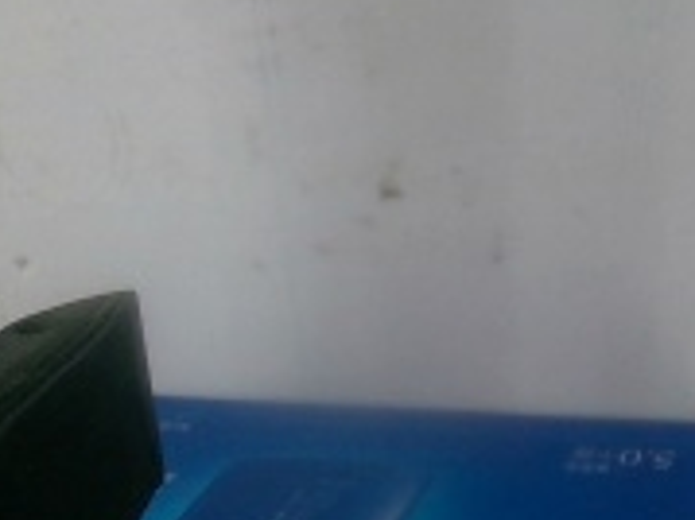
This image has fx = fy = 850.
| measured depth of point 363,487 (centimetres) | 25.4 |
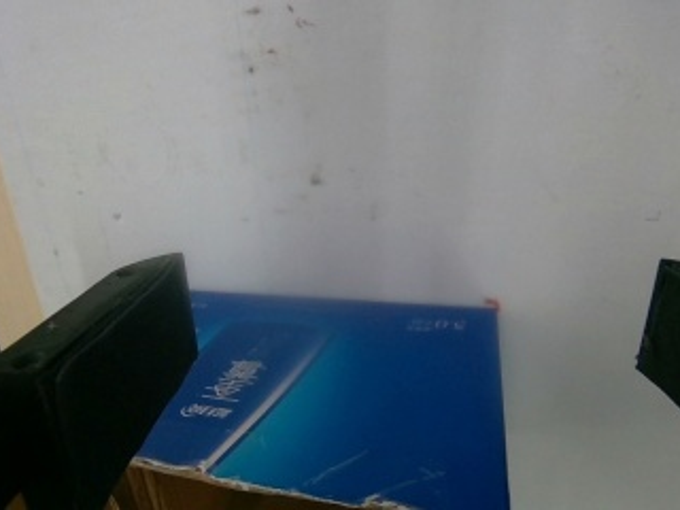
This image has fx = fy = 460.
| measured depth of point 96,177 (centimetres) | 33.5 |
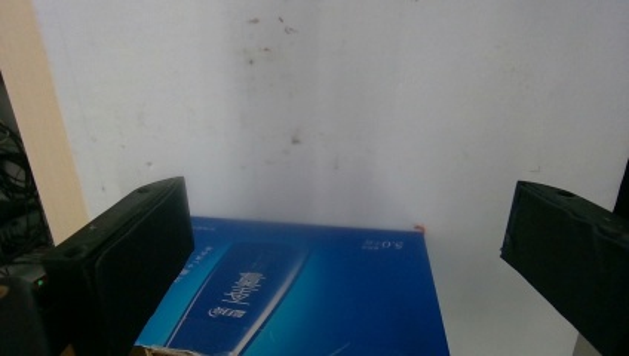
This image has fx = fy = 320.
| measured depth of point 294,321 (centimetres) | 18.5 |
